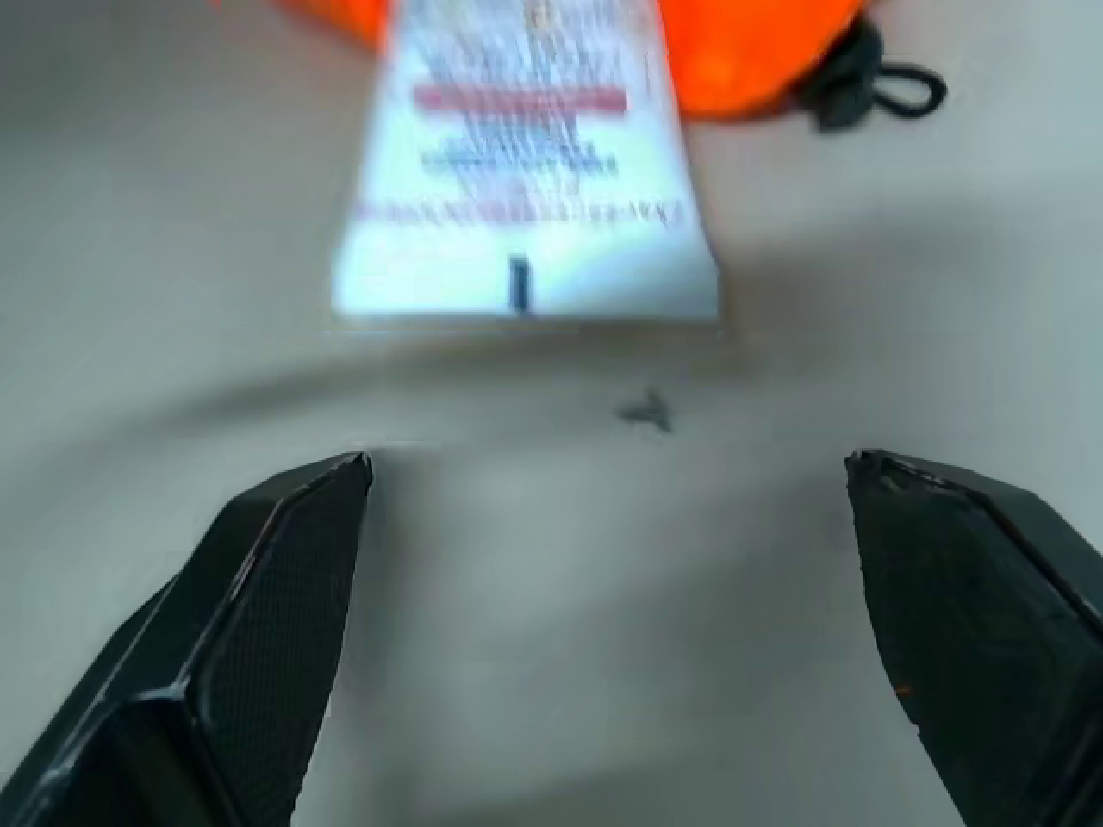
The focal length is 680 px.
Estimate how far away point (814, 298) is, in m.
0.12
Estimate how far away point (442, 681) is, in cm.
9.6
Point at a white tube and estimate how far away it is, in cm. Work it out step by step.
Position in the image: (524, 173)
Edges: (365, 159), (687, 161)
Apparent size = √((687 − 365)² + (161 − 159)²) = 322 px
Actual size ≈ 5.7 cm
Distance = focal length × actual size / apparent size = 680 × 5.7 / 322 = 12.0 cm
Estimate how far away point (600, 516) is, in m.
0.10
